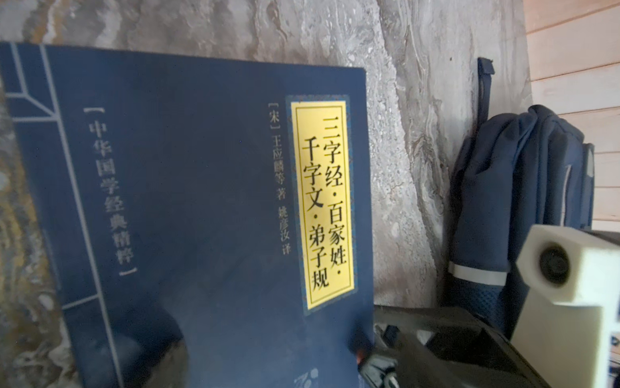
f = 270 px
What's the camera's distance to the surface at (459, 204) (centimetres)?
around 27.6 cm
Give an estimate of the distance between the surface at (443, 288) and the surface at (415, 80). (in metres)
around 0.182 m
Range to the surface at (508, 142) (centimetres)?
around 24.3 cm
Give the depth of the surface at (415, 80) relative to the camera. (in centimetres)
around 20.7 cm
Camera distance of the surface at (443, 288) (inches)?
around 10.5 in
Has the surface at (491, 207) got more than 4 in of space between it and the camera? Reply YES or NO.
YES
